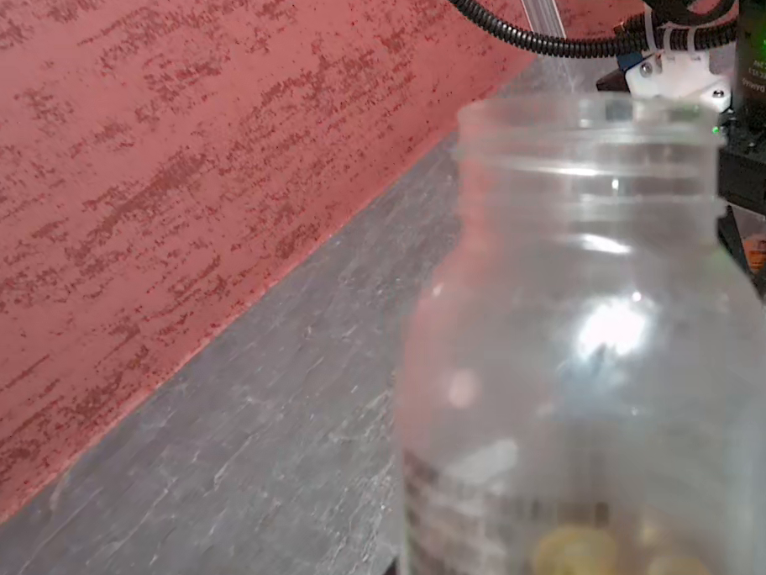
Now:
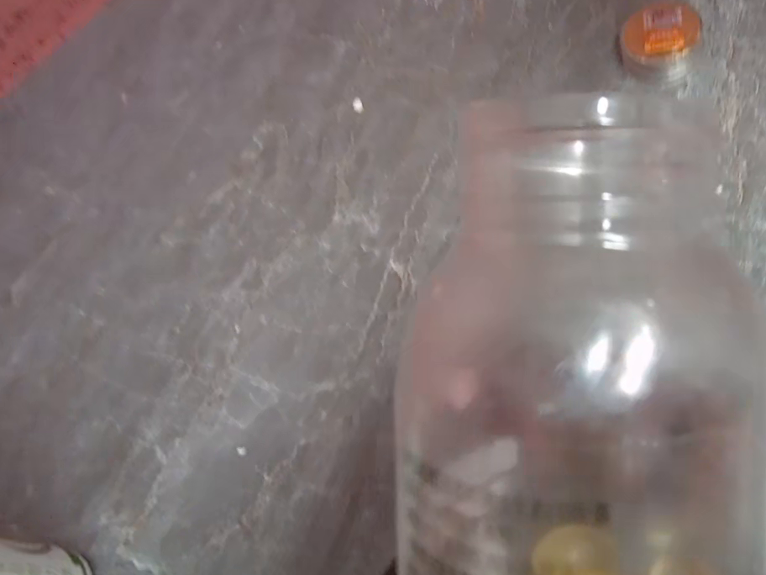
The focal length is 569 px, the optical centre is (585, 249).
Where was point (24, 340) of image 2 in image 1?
[221, 515]
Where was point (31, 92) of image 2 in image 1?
[243, 327]
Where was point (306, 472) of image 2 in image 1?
out of view
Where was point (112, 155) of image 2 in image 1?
[297, 373]
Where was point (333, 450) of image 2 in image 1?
out of view
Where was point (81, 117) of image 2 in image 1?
[277, 345]
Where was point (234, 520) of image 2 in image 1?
out of view
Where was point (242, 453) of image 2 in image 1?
out of view
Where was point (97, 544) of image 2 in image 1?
out of view
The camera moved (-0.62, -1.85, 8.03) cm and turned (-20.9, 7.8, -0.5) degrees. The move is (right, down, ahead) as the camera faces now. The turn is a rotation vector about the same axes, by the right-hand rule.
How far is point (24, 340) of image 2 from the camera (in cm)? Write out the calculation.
In image 1: (221, 515)
Lens distortion: small, but non-square pixels can throw off triangulation
Depth ≈ 27.9 cm
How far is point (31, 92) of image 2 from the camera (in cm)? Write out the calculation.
In image 1: (243, 327)
Lens distortion: small, but non-square pixels can throw off triangulation
Depth ≈ 38.6 cm
